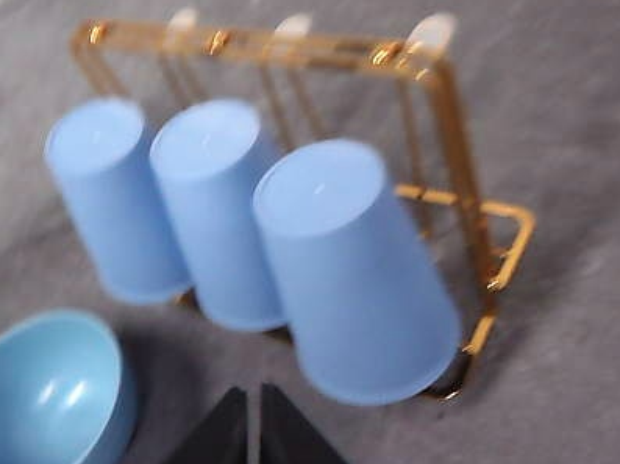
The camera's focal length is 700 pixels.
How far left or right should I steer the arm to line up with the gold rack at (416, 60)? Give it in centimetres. Estimate: 6.4 centimetres right.
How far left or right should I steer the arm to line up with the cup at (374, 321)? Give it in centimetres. Estimate: 5.2 centimetres right.
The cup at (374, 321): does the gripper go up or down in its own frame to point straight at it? You'd move down.
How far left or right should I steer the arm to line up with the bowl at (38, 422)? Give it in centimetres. Estimate: 13.4 centimetres left.
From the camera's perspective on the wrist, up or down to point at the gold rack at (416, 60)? Up, in the camera frame.
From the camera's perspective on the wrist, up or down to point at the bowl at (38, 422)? It's down.
